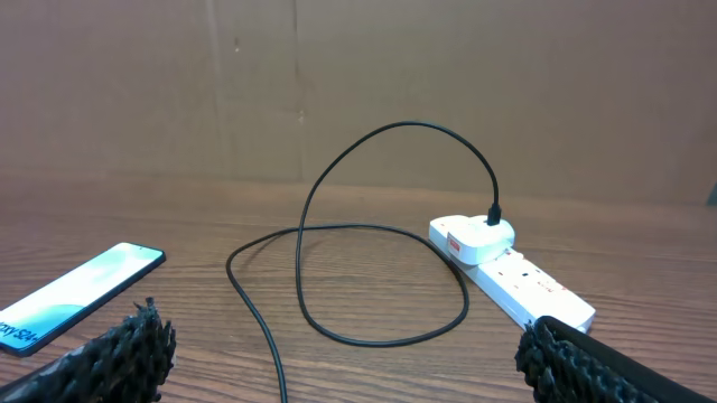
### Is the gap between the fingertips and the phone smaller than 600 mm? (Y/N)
Y.

